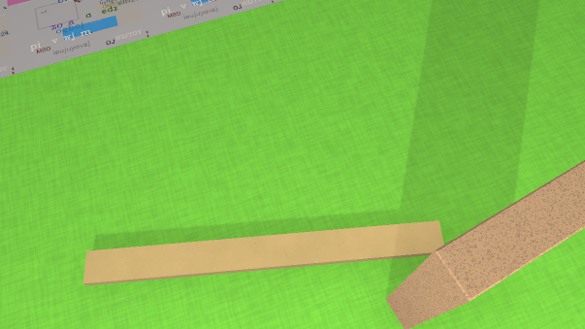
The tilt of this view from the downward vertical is 24 degrees.
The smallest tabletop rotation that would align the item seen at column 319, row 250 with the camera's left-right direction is 4 degrees.
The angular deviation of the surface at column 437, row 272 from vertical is 0 degrees.
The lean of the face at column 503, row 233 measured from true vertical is 90 degrees.
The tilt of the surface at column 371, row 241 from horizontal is 0 degrees.
